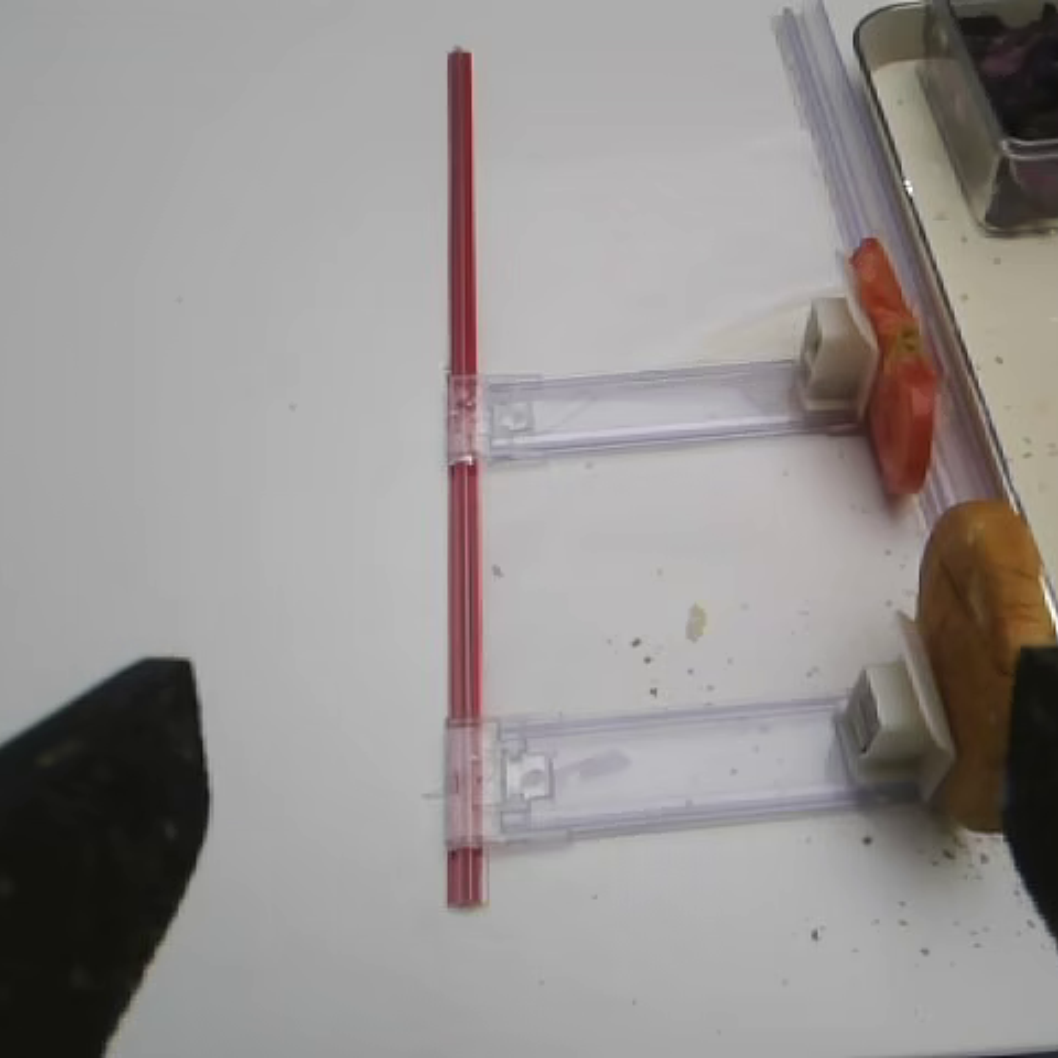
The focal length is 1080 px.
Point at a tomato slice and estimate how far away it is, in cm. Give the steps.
Pixel: (902, 391)
Endpoints: (886, 257), (912, 493)
Size in the image = √((912 - 886)² + (493 - 257)²) = 237 px
Actual size ≈ 8.4 cm
Distance = focal length × actual size / size in the image = 1080 × 8.4 / 237 = 38.3 cm
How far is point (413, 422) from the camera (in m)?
0.410
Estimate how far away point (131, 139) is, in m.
0.504
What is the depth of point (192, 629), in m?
0.364
